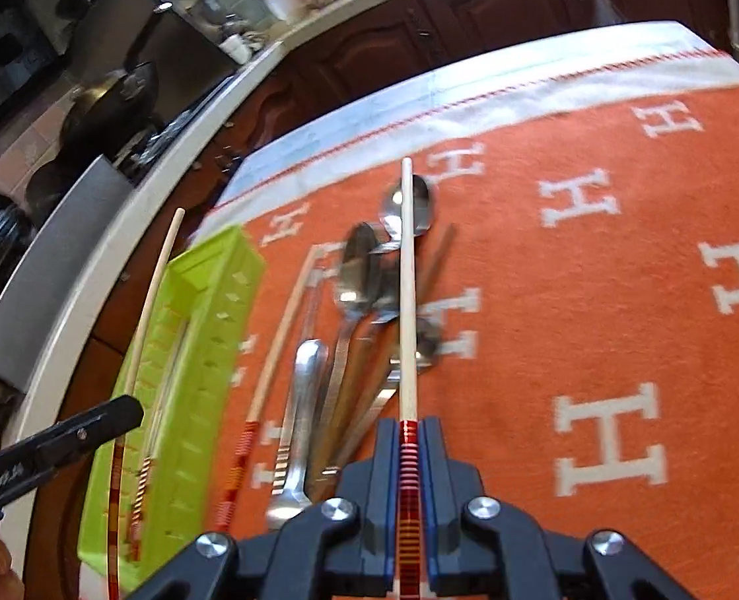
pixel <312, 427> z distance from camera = 21.5 cm
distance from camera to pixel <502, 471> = 15.4 cm
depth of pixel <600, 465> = 13.3 cm
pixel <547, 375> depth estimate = 16.9 cm
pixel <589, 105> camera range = 26.5 cm
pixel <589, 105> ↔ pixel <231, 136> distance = 63.0 cm
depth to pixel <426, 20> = 75.6 cm
